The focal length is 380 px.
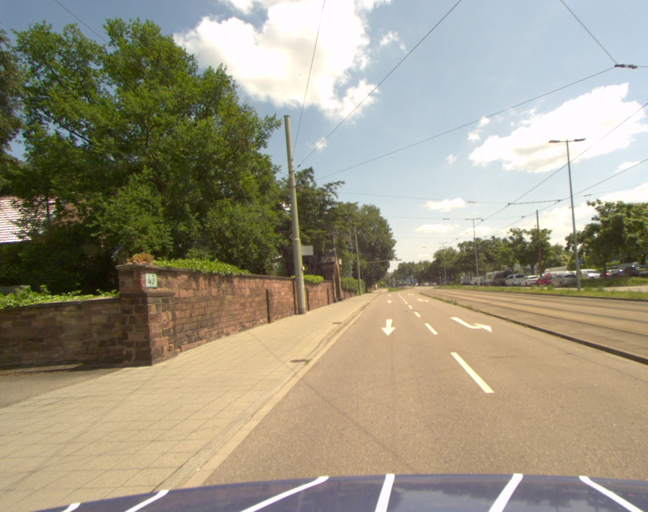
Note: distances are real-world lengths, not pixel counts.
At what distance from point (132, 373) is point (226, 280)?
15.1 feet

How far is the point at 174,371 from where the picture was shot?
8319mm

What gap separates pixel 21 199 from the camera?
25.7m

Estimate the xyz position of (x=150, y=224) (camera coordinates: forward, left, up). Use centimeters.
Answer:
(2078, 828, 148)

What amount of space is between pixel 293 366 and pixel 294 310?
1212cm

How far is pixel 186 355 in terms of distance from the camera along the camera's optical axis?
9.94 m

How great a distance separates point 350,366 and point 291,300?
12.1 m

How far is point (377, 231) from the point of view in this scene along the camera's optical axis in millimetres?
72271

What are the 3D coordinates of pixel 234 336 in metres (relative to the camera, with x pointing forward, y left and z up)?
(12.69, 2.74, -2.63)

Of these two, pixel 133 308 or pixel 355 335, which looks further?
pixel 355 335

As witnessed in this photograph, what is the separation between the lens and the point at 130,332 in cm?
834

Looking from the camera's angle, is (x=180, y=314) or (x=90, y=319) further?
(x=180, y=314)

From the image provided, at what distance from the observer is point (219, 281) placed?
1213 cm

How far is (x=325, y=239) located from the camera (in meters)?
38.7

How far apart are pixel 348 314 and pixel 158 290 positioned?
11491 mm

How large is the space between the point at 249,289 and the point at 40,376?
255 inches

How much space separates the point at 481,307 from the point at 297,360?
14.0 m

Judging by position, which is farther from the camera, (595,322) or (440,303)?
(440,303)

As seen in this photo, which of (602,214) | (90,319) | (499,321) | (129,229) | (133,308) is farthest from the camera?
(602,214)

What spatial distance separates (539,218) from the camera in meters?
51.2

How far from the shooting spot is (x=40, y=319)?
918 centimetres

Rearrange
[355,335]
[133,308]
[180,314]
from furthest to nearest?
[355,335]
[180,314]
[133,308]

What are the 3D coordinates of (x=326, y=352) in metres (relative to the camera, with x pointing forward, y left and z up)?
(9.49, -0.14, -2.42)
